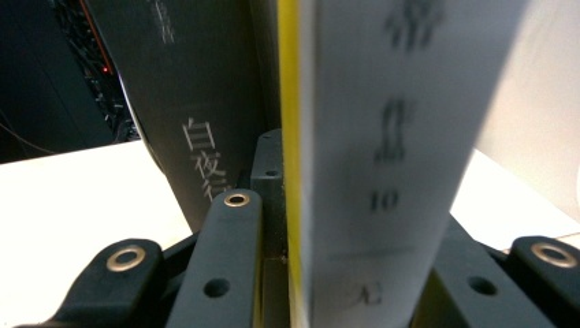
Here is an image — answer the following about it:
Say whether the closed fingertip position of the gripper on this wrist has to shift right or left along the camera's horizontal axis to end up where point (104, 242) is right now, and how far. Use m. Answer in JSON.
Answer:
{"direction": "left", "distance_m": 0.152}

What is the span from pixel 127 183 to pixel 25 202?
0.089 metres

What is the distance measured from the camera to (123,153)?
12.97 inches

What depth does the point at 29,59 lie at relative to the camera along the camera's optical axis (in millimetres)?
1121

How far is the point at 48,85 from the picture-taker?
3.892 ft

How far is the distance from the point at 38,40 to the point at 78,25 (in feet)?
0.921

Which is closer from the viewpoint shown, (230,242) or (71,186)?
(230,242)

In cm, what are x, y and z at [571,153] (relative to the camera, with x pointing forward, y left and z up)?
(28.3, -27.0, 1.0)

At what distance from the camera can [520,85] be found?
0.240m

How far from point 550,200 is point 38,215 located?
16.75 inches

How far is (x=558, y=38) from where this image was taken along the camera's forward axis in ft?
0.673

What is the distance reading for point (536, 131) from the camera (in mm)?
292

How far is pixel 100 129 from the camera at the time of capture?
1.360 metres

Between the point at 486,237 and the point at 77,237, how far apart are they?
1.014ft

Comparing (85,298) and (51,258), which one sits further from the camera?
(51,258)

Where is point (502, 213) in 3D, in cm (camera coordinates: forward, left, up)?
(22.5, -16.3, -3.8)

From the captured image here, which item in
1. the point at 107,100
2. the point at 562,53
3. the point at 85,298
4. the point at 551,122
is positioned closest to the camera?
the point at 85,298

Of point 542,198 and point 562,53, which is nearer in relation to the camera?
point 562,53

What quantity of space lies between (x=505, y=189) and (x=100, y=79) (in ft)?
5.430

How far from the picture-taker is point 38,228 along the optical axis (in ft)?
0.795

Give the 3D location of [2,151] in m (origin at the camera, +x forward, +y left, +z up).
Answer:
(1.156, 1.128, 0.051)

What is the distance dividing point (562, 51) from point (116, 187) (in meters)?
0.374

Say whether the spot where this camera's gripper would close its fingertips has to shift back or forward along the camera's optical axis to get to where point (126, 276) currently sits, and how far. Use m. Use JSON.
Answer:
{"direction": "back", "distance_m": 0.056}

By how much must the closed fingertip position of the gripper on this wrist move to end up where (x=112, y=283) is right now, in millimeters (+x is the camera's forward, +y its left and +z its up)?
(-57, 43, -20)

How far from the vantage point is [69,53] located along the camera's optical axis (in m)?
1.186

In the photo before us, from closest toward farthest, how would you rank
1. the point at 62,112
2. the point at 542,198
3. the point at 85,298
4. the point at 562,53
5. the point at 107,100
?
1. the point at 85,298
2. the point at 562,53
3. the point at 542,198
4. the point at 62,112
5. the point at 107,100

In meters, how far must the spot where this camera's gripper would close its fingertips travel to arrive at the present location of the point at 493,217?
0.186
